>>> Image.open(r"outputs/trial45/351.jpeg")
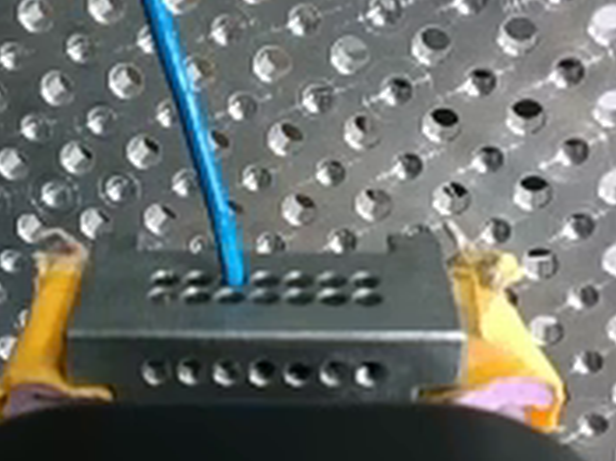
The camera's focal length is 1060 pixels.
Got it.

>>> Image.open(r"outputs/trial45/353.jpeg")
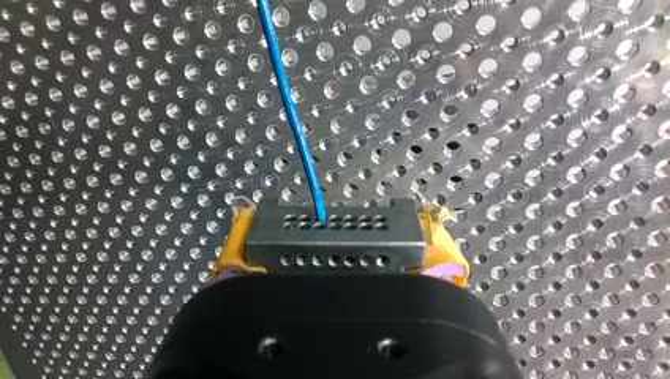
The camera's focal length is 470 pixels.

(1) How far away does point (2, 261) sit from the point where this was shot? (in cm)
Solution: 39.2 centimeters
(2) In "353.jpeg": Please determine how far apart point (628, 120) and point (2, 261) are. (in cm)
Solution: 45.4 centimeters
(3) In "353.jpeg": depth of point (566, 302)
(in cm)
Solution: 28.2 centimeters
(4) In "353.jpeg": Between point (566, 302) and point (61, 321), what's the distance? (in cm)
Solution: 39.4 centimeters
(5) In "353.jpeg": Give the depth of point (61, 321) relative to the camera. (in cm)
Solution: 40.8 centimeters
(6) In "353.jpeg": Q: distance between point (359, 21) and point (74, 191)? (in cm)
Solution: 23.6 centimeters
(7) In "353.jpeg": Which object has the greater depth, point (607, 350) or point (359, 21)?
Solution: Point (607, 350)
